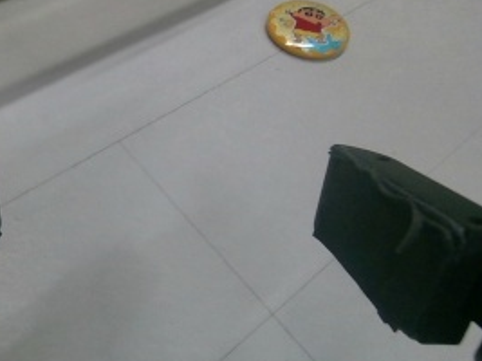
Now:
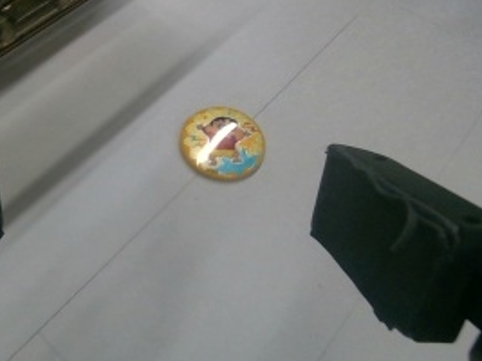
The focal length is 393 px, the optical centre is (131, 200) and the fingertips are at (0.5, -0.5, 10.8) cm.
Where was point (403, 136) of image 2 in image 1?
out of view
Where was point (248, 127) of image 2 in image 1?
[334, 18]
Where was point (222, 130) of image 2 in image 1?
[309, 17]
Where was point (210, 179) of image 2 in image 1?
[292, 55]
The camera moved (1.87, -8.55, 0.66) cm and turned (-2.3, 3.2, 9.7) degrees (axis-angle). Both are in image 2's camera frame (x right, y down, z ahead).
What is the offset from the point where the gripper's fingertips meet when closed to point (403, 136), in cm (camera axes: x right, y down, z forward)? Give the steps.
Match in image 1: out of view, so can't triangulate
Depth ≈ 21.3 cm
Right of the camera ≈ 14.9 cm
Down from the camera ≈ -3.5 cm
From the fingertips = (right, down, depth) − fingertips = (14.9, -3.5, 21.3) − (0.5, -0.5, 10.8) = (14.4, -3.0, 10.5) cm
If I closed now, would that point be between the fingertips? no
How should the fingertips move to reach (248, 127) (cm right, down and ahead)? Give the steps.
Match in image 1: (334, 18)
Lens distortion: small
Without the rotation = (334, 18) rotated by (2.3, -3.2, -9.7) degrees = (277, -27)
Parallax in y = -27 − 127 = -154 px
Pixels from centre = -27 − 200 = -227 px
Depth = (focal length × move down − pixels from centre × move ahead) / parallax = (393 × (-8.55) − (-227) × 0.66) / (-154) = (-3360.15 − (-149.82)) / (-154) = -3210.33 / (-154) = 20.8 cm
Right of the camera = (x − centre x) × depth / focal length = (248 − 131) × 20.8 / 393 = 6.2 cm
Down from the camera = (y − centre y) × depth / focal length = (127 − 200) × 20.8 / 393 = -3.9 cm
From the fingertips = (right, down, depth) − fingertips = (6.2, -3.9, 20.8) − (0.5, -0.5, 10.8) = (5.7, -3.4, 10.0) cm
If I closed now, would that point be between the fingertips? no
